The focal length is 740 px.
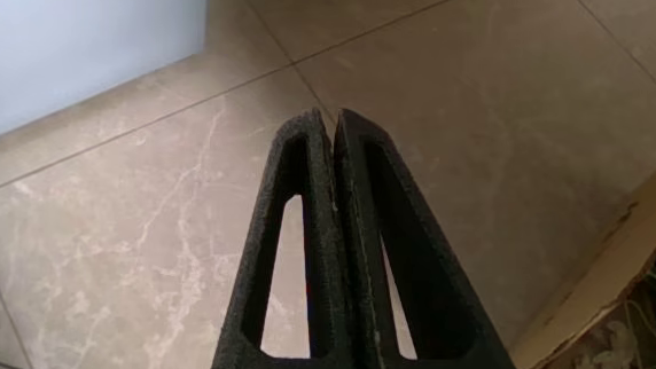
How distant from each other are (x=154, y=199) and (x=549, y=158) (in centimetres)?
68.8

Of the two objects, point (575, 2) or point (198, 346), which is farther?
point (575, 2)

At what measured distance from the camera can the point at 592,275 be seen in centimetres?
102.4

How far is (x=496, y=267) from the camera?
122.6 centimetres

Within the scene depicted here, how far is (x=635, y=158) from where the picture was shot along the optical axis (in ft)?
4.49

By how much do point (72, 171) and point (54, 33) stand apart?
0.800ft

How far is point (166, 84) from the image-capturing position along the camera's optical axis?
1.28 metres

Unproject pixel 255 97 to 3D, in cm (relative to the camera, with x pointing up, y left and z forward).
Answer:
(15.3, 12.9, 129.6)

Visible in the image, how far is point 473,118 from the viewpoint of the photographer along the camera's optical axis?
4.436 ft

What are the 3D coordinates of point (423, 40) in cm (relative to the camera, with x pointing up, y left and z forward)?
(27.3, -17.8, 141.5)

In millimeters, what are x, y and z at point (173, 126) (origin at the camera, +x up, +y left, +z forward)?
(100, 262, 1244)

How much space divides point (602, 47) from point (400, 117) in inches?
18.01

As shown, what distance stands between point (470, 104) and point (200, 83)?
487mm

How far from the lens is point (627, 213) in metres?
1.18

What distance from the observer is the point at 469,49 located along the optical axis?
1.42m

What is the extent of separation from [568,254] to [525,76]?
0.36m

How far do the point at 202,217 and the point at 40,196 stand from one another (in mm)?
258

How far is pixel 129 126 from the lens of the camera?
1230mm

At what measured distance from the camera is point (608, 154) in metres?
1.36
